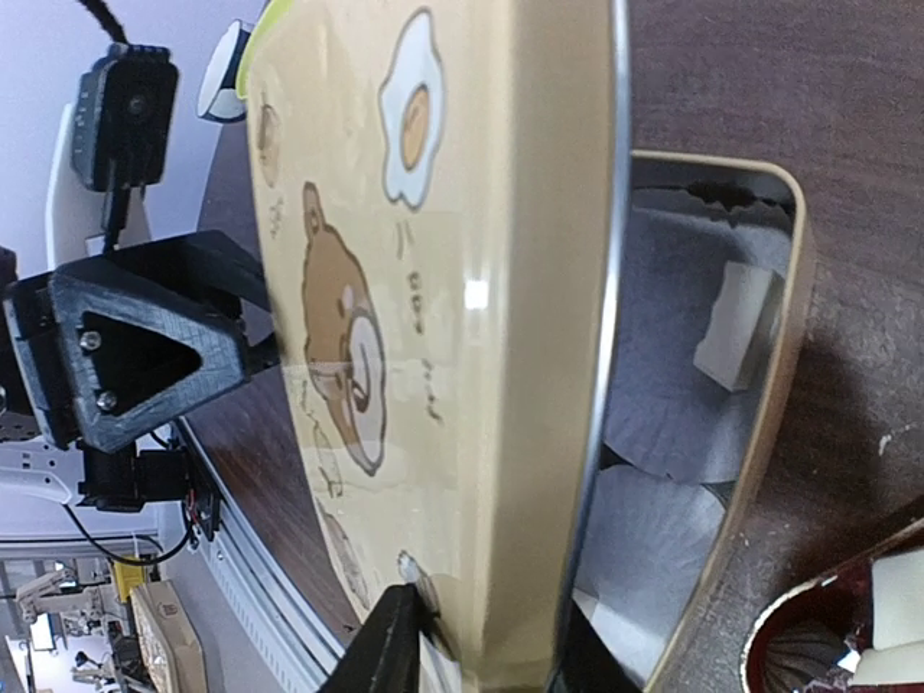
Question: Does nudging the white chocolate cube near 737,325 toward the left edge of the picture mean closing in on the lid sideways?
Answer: yes

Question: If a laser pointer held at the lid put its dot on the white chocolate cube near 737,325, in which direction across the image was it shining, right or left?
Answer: right

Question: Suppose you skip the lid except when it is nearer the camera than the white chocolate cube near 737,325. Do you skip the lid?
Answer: no

